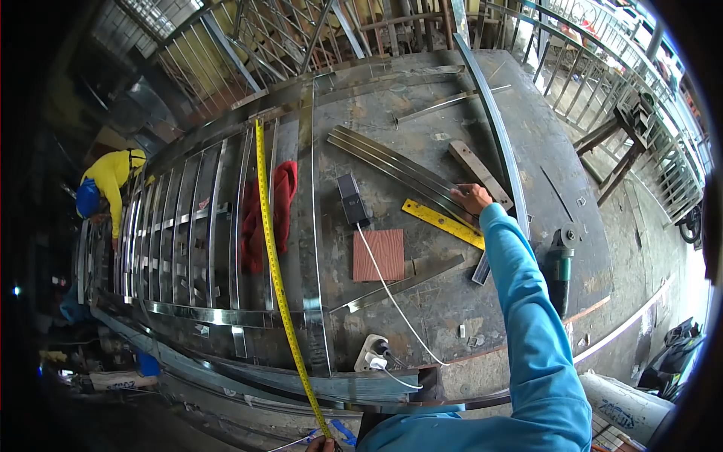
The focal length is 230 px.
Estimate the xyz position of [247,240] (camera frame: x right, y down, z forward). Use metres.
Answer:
(-0.399, 0.043, 0.709)

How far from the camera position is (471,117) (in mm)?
708

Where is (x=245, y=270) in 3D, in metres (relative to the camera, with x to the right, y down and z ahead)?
(-0.411, 0.148, 0.706)

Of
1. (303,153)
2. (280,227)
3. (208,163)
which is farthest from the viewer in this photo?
(208,163)

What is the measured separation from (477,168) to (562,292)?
1.459 feet

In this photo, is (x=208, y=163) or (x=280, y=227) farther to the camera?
(x=208, y=163)

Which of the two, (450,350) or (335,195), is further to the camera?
(335,195)

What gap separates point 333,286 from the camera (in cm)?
65.1

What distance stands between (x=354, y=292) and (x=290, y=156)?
0.542m

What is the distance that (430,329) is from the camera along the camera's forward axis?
564 millimetres

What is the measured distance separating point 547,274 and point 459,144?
489 millimetres

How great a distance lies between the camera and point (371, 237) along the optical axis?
25.76 inches

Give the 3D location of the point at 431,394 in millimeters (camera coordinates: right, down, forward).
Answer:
(194, 491, 532)

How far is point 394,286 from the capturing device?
591 millimetres

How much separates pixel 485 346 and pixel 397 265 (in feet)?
1.141

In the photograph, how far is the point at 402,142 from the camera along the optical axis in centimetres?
72.5

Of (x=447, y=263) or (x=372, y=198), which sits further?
(x=372, y=198)

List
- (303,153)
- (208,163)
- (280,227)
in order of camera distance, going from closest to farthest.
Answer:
(303,153) < (280,227) < (208,163)

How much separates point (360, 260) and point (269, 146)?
47.8 centimetres

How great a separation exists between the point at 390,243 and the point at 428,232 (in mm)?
110

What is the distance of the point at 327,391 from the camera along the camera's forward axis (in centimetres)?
47.7

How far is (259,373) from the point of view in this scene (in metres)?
0.524

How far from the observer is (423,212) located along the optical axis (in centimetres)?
65.1
